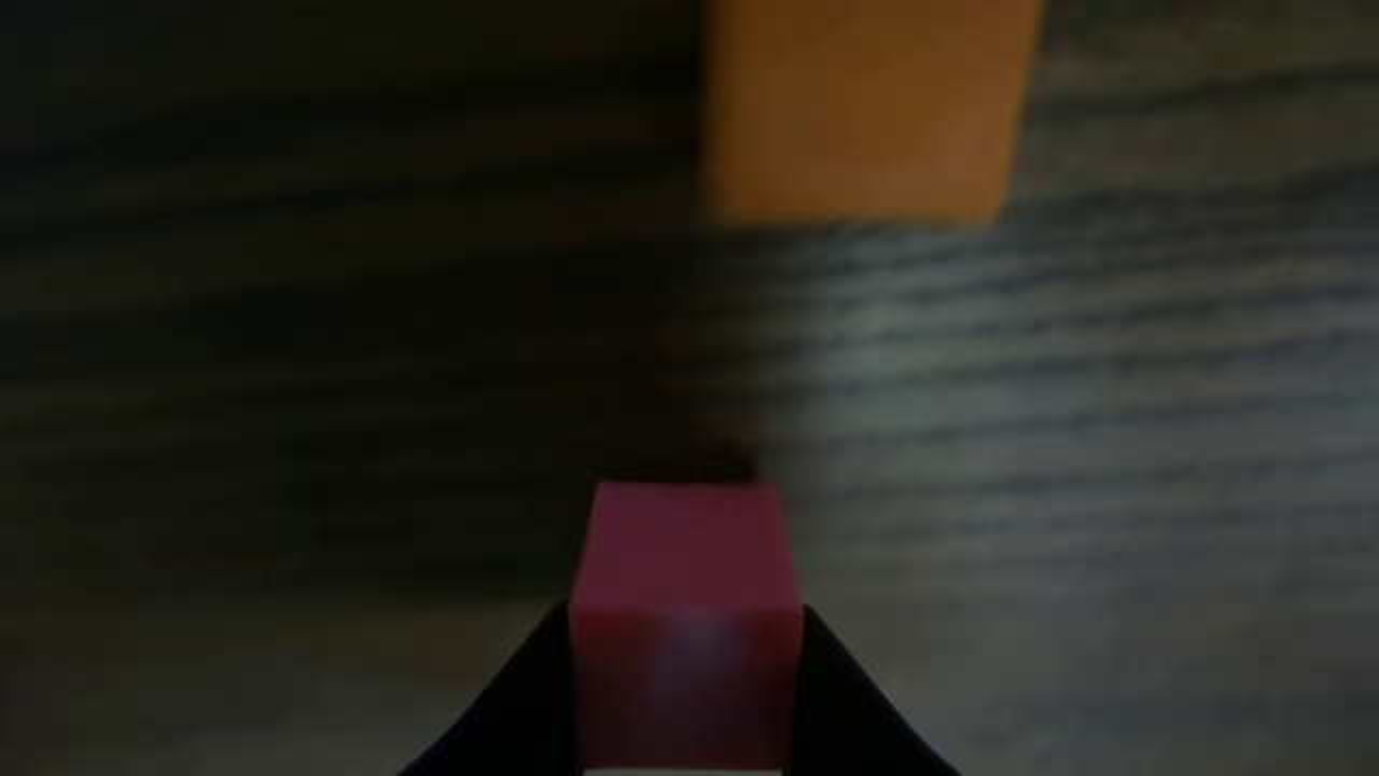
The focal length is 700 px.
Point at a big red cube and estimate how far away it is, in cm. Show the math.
Position in the image: (686, 613)
Edge pixels: (572, 626), (802, 626)
Size in the image = 802 - 572 = 230 px
Physical size ≈ 2.5 cm
Depth = focal length × physical size / size in the image = 700 × 2.5 / 230 = 7.6 cm
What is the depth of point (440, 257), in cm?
9.0
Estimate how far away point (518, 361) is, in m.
0.096
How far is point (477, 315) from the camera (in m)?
0.093
